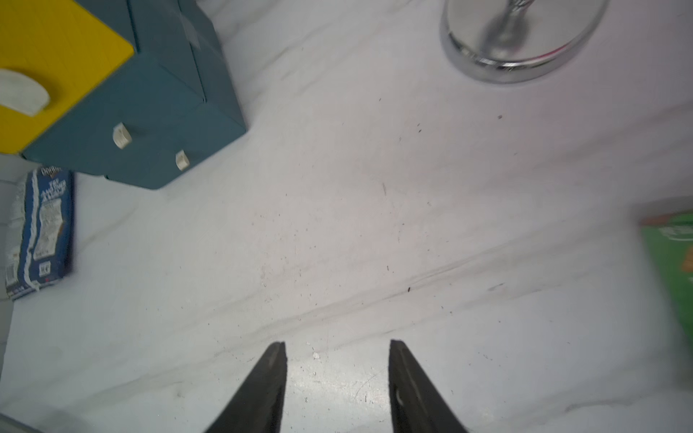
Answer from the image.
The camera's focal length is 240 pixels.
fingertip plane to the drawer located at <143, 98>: 20.7 cm.
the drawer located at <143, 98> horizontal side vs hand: Left.
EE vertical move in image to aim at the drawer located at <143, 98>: Up.
